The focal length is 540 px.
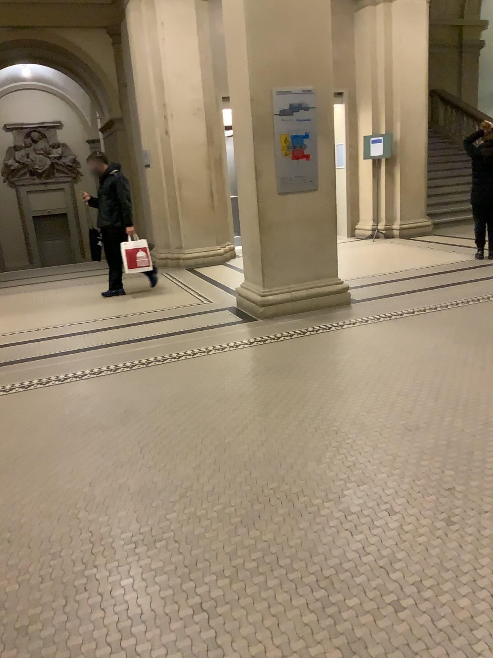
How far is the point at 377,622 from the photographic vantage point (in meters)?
1.70

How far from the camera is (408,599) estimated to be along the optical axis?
5.85 feet

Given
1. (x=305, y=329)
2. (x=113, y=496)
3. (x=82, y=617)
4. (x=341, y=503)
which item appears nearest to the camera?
(x=82, y=617)

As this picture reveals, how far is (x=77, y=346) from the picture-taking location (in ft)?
15.7

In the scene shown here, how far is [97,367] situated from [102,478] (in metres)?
1.72

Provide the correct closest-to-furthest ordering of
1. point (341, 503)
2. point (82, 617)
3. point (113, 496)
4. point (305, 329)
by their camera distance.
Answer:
point (82, 617) < point (341, 503) < point (113, 496) < point (305, 329)

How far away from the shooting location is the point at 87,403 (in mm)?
3588

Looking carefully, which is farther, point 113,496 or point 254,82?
point 254,82

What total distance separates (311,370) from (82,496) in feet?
6.07

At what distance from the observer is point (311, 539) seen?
2107 mm

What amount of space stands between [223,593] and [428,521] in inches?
33.7

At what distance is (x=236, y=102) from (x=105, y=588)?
417 cm

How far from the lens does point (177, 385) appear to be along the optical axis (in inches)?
149

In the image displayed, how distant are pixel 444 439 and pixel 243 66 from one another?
3656 millimetres

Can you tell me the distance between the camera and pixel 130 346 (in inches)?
186

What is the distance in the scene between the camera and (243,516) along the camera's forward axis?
2279 millimetres

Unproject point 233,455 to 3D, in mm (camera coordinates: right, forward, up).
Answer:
(-60, 2779, -680)

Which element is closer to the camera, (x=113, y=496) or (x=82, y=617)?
(x=82, y=617)

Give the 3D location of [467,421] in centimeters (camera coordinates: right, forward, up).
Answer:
(118, 290, -53)

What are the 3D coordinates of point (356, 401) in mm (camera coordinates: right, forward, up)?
(673, 3283, -477)

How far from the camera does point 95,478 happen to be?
2.66 m

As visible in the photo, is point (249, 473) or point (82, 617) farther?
point (249, 473)

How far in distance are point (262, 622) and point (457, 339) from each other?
301 centimetres
